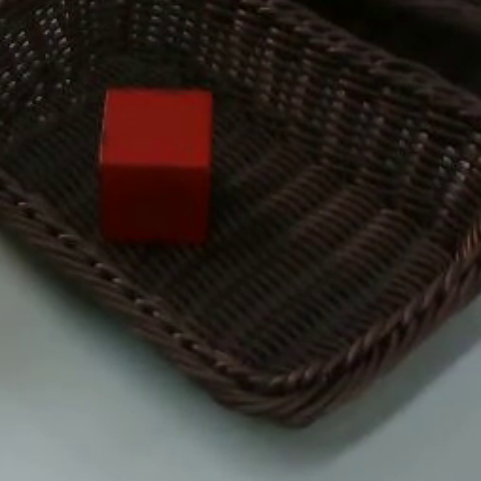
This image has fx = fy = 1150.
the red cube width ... 5 centimeters
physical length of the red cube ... 7 centimeters
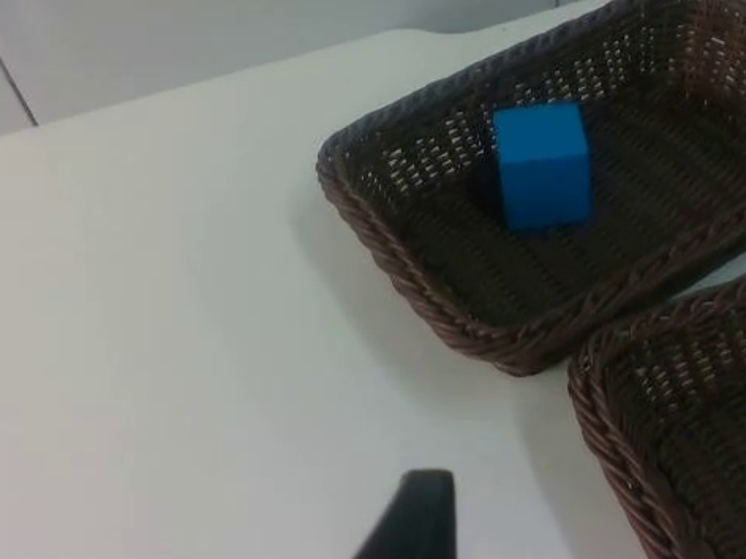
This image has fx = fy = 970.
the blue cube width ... 5 centimeters
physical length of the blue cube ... 7 centimeters
